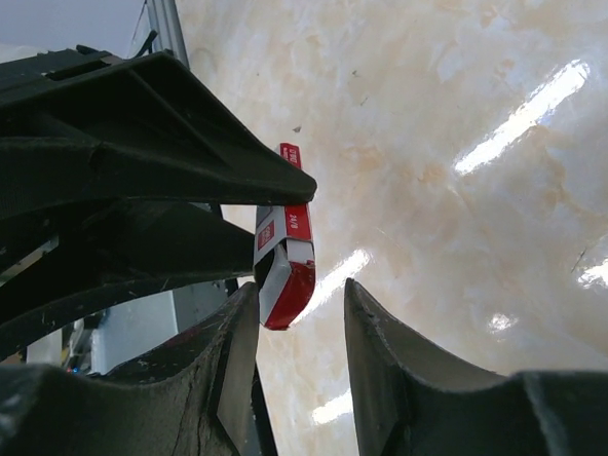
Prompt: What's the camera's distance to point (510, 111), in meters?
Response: 0.175 meters

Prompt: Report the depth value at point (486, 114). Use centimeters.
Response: 18.4 centimeters

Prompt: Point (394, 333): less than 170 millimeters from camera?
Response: yes

